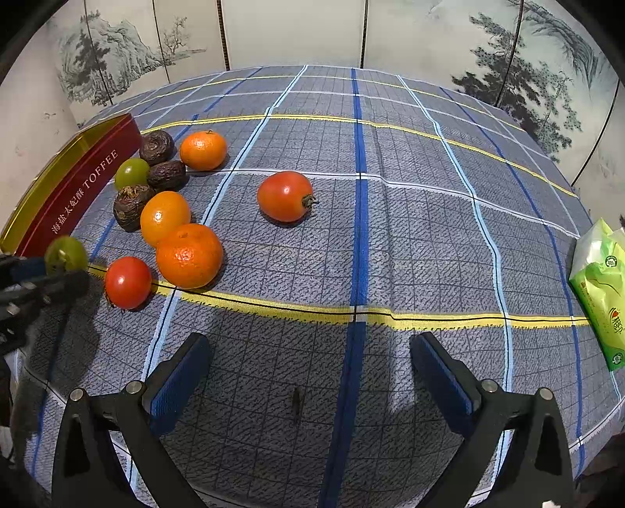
camera-nearest of the point at <370, 246> and the point at <434, 197> ... The point at <370, 246>
the point at <245, 229> camera distance ... 15 cm
viewer distance to the point at <436, 196> ... 17 cm
the point at <381, 429> distance from lens ... 9 cm
the point at <394, 239>/the point at <419, 390> closer to camera ... The point at <419, 390>
